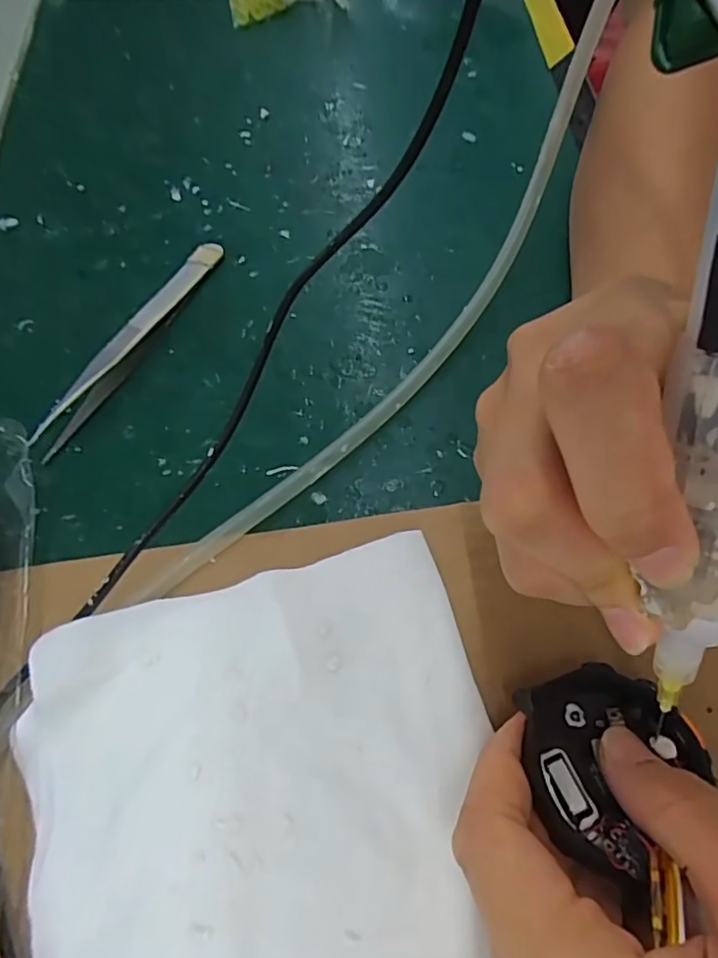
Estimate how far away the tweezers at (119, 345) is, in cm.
22.5
